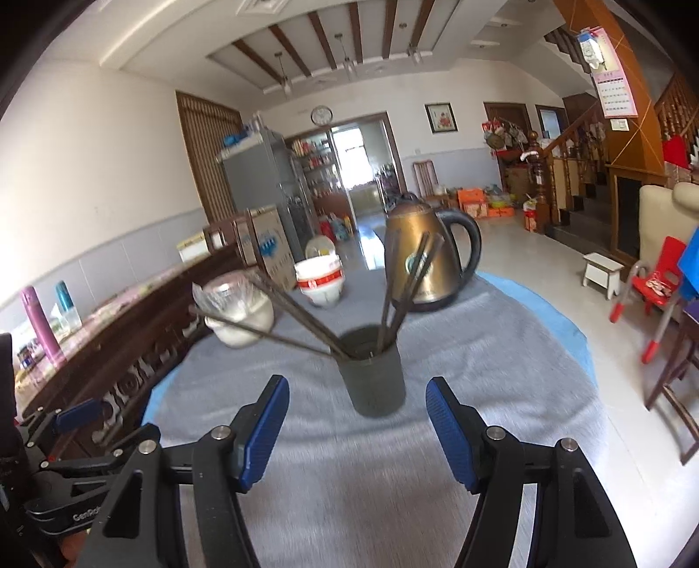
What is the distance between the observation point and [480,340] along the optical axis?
0.42 metres

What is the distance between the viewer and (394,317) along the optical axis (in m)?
0.28

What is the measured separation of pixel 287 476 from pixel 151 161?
2506 millimetres

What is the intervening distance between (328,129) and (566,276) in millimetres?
4205

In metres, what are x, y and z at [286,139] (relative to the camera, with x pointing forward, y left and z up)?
(3.998, 1.200, 2.992)

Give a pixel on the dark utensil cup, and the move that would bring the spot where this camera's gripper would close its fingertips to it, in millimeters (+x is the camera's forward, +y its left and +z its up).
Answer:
(375, 376), offset (174, -23, -42)

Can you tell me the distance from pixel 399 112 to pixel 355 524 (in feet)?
16.44

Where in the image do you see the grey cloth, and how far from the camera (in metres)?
(459, 350), 0.412 metres

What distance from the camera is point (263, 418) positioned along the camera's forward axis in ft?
0.29

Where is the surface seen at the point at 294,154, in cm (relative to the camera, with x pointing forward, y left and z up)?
(396.8, 100.8, 261.2)

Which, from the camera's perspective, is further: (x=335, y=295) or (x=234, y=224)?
(x=234, y=224)

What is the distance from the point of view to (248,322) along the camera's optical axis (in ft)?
1.90

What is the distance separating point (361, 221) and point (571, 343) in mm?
4920

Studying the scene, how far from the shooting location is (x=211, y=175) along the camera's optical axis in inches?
95.51

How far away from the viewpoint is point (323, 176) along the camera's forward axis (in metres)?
4.32

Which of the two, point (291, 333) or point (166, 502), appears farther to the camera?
point (291, 333)

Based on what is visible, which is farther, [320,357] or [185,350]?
[185,350]

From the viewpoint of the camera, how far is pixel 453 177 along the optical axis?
406.7 centimetres

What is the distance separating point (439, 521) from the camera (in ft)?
0.62
